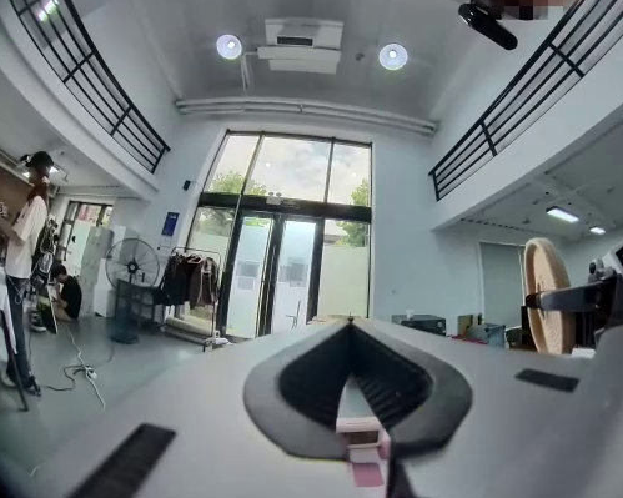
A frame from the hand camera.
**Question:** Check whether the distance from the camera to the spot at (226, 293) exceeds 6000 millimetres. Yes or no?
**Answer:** no

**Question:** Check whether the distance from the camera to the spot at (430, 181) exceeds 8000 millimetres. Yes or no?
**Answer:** no

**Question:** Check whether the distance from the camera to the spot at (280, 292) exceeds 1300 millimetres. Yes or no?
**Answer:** yes

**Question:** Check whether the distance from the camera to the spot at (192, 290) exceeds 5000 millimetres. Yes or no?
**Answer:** no

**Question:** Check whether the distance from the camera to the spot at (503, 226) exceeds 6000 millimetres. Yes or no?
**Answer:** no

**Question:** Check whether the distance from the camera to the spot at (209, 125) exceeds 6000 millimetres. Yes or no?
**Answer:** no

